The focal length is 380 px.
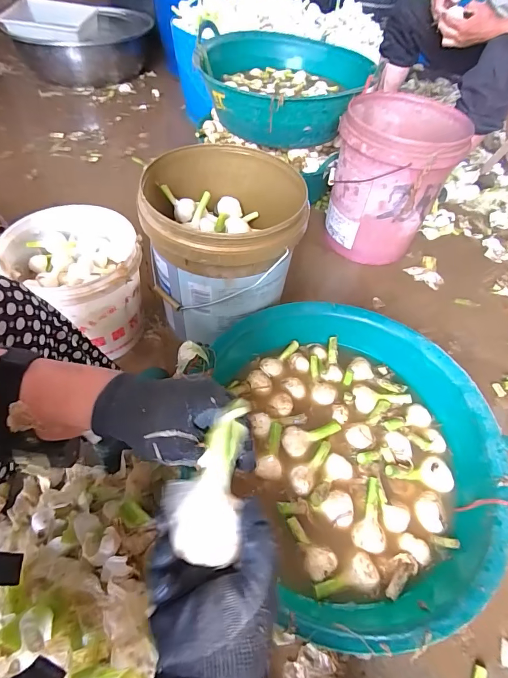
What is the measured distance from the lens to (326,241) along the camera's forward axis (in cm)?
112.5

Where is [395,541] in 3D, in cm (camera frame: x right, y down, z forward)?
(22.1, 31.5, 60.4)

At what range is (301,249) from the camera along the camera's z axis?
1124 millimetres

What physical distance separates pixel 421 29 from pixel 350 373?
106.6 cm

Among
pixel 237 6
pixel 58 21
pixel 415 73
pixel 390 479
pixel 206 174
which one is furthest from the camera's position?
pixel 415 73

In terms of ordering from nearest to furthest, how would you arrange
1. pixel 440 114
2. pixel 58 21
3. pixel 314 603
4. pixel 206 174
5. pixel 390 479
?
pixel 314 603 < pixel 390 479 < pixel 206 174 < pixel 440 114 < pixel 58 21

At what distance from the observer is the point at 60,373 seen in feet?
0.981

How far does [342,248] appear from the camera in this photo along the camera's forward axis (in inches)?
42.91

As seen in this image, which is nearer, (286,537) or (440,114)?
(286,537)

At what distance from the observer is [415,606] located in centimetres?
52.6

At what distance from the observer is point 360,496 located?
639 mm

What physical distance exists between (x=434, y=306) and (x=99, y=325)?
0.848m

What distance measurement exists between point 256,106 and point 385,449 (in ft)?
2.744

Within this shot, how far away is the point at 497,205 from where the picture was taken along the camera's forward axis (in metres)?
1.268

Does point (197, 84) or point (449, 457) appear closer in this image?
point (449, 457)

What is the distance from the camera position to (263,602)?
0.234 m

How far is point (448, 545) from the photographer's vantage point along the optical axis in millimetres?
600

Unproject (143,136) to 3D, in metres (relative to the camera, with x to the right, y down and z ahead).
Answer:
(-0.424, -0.776, 1.427)

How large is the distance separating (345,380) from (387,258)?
0.491m

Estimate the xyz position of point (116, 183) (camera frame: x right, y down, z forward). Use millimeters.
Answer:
(-489, -551, 1324)

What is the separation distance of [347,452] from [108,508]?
40.5cm

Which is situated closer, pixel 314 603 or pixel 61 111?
pixel 314 603

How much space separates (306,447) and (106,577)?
1.167 feet
